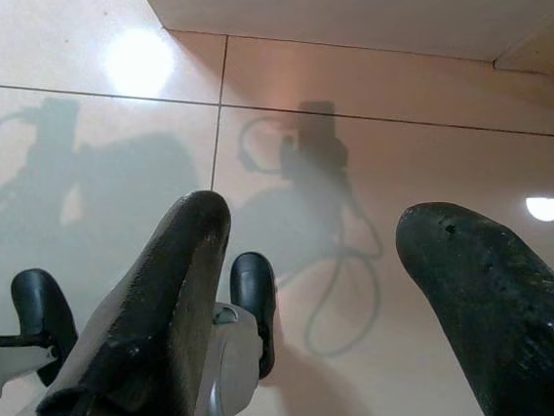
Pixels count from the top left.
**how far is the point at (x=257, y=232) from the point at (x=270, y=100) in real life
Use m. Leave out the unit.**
0.22

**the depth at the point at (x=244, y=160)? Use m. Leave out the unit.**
0.64

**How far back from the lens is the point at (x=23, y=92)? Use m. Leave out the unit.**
0.65

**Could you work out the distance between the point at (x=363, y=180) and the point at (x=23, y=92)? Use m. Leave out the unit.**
0.57

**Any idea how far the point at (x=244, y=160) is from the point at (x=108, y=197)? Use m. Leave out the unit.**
0.23

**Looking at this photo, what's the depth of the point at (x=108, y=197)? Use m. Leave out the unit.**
0.65

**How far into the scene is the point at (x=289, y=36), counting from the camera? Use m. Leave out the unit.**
0.63

